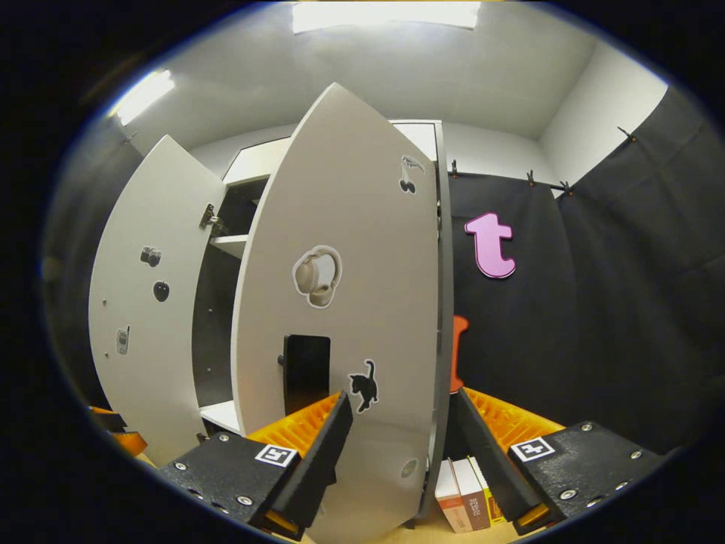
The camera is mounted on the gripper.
Say which is more distant from the camera: point (196, 316) or point (487, 301).
1. point (196, 316)
2. point (487, 301)
Answer: 2
Relative to the camera, is point (445, 251) farther off than point (544, 257)?
1. No
2. Yes
Answer: 1
Find the distance between point (600, 236) and the camera.
1. 49.9 cm
2. 76.4 cm
3. 32.5 cm
Answer: 1
If I'm looking through this camera, how far away is point (585, 377)?
1. 44.1 cm
2. 380.8 cm
3. 185.6 cm
4. 90.5 cm
Answer: 1
